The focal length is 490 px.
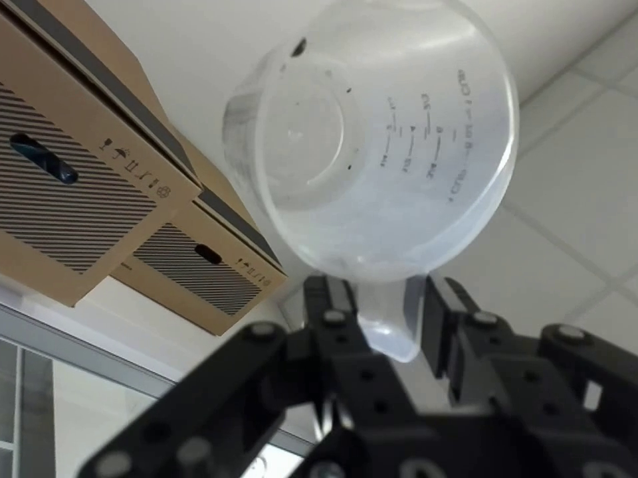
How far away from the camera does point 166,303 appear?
1047mm

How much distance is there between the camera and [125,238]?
72.9 centimetres

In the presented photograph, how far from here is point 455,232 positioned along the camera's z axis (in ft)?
0.571

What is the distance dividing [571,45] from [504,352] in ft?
4.641

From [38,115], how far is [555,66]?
1253 millimetres

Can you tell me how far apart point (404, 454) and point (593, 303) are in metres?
1.250

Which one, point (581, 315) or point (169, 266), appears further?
point (581, 315)

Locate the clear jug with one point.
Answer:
(387, 145)

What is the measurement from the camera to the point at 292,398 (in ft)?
0.394

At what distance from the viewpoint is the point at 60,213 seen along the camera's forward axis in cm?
66.4

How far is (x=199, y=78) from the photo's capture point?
0.977m

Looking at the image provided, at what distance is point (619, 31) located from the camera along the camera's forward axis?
132.3 cm

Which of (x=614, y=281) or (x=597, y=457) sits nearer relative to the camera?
(x=597, y=457)

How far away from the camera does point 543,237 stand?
127.8cm

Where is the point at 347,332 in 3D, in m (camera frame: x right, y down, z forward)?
(0.007, 0.023, 0.122)

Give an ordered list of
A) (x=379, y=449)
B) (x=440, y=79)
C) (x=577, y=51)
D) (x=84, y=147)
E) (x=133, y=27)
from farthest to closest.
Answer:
(x=577, y=51)
(x=133, y=27)
(x=84, y=147)
(x=440, y=79)
(x=379, y=449)

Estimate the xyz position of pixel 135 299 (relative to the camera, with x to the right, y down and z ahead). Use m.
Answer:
(-0.390, 0.129, 1.013)

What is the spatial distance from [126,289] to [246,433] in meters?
0.978
